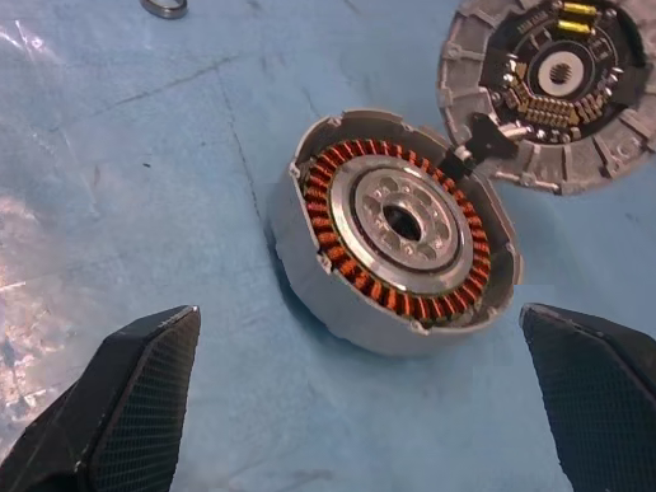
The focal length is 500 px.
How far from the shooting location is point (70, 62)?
182 millimetres

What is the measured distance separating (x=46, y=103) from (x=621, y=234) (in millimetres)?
279

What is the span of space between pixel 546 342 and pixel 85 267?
0.123 meters

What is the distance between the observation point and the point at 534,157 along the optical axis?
210 millimetres

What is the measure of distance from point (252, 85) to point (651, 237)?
234mm

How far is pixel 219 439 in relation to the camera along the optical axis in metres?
0.133

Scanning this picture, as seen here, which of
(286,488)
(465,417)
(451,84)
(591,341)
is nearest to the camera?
(591,341)

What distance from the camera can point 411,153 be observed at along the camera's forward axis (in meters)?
0.211

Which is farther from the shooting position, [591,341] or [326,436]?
[326,436]

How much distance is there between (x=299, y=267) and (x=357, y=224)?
27 millimetres

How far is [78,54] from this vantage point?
0.185m

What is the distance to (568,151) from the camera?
8.13 inches

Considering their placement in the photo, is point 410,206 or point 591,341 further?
point 410,206

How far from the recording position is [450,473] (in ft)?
0.511

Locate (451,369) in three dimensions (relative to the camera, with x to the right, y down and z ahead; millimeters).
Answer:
(44, 44, 179)

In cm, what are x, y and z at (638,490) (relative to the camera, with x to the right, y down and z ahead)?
(4.2, 3.3, 6.8)

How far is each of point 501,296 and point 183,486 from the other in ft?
0.405

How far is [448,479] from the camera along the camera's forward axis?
6.07 inches

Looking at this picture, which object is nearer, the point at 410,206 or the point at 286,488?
the point at 286,488

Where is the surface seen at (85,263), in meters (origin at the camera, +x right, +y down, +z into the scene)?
(-0.072, 0.005, 0.144)

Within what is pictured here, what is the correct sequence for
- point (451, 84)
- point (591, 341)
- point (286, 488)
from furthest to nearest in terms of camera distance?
1. point (451, 84)
2. point (286, 488)
3. point (591, 341)

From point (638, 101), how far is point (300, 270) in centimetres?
14.5

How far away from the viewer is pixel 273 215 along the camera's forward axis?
0.580ft
